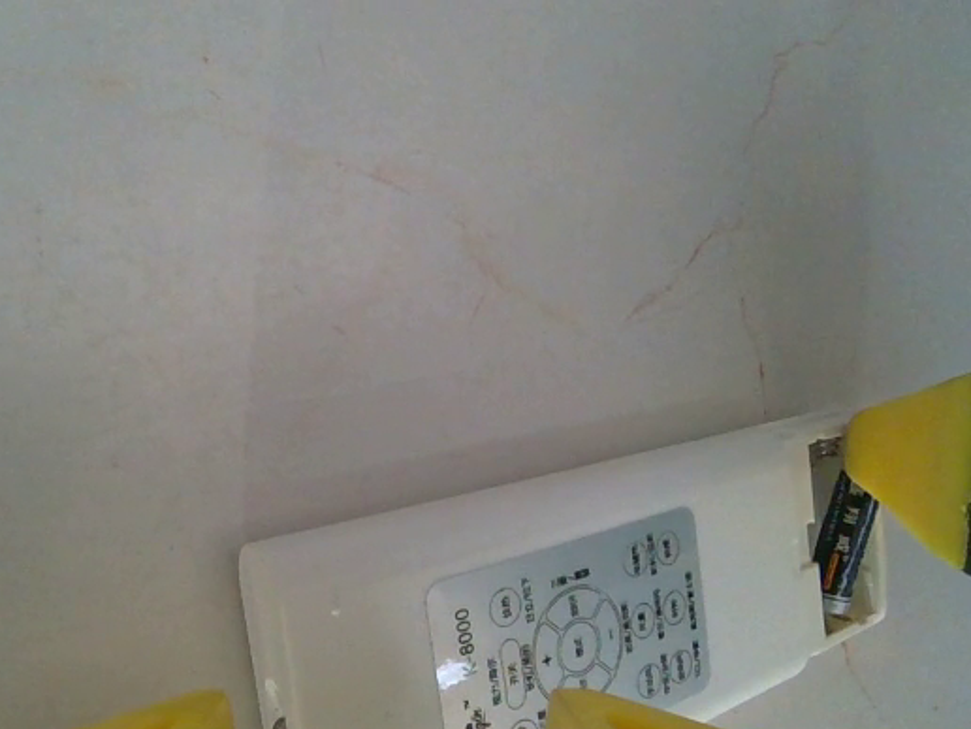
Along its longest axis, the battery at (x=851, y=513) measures 2.7 cm.
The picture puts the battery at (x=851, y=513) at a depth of 16.2 cm.
